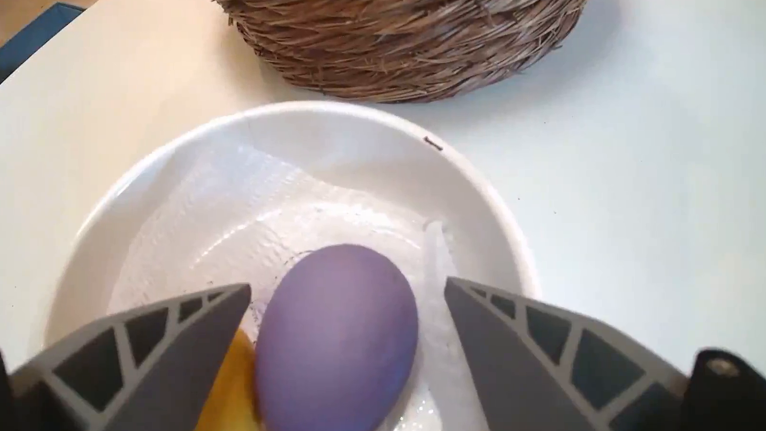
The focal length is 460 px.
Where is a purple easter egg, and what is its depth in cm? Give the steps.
Location: (340, 325)
Opposite edges: (259, 333), (410, 371)
Apparent size = √((410 − 259)² + (371 − 333)²) = 156 px
Actual size ≈ 3.9 cm
Distance from the camera = focal length × actual size ÷ apparent size = 460 × 3.9 ÷ 156 = 11.5 cm
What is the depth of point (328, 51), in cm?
19.6
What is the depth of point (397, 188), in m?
0.16
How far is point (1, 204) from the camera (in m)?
0.23
